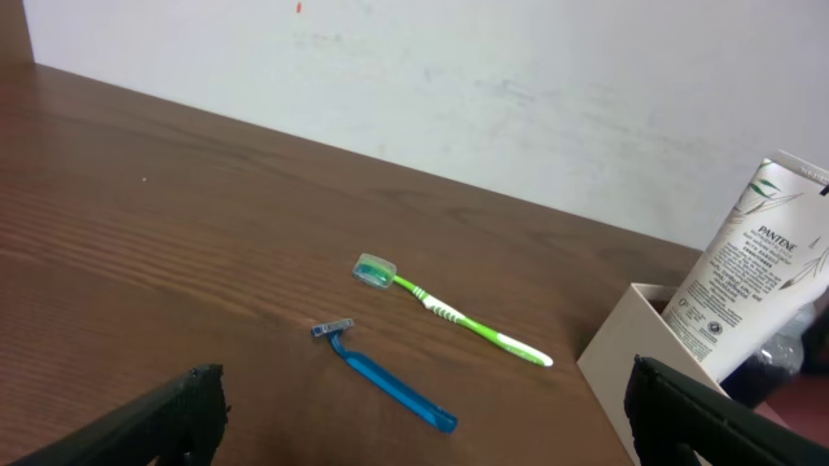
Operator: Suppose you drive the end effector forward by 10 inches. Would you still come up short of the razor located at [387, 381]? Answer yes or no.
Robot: No.
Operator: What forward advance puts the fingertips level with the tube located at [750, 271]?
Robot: Counting only the direction the gripper points, the tube located at [750, 271] is ahead of the jaw tips by 5.5 inches.
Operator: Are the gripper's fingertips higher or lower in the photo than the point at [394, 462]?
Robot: The gripper's fingertips are higher in the photo.
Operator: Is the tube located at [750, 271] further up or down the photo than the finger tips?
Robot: The tube located at [750, 271] is further up in the photo.
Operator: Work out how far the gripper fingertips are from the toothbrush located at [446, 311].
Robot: The gap between the jaw tips and the toothbrush located at [446, 311] is about 10.7 inches.
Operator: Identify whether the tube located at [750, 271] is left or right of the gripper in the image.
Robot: Relative to the end effector, the tube located at [750, 271] falls on the right.
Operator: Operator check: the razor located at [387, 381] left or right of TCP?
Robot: Measured against the claw, the razor located at [387, 381] lies left.
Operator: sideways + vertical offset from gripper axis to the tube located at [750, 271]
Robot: Aligning the claw with the tube located at [750, 271] in gripper coordinates takes 7.7 inches to the right and 2.2 inches down.
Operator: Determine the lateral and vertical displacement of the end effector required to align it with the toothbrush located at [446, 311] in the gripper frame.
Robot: The alignment correction needed for the toothbrush located at [446, 311] in the gripper's frame is 1.0 inches to the right and 5.8 inches down.
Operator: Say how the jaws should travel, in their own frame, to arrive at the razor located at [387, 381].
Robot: The hand-frame displacement from the fingertips to the razor located at [387, 381] is 0.8 inches to the left, 5.7 inches down and 5.7 inches forward.
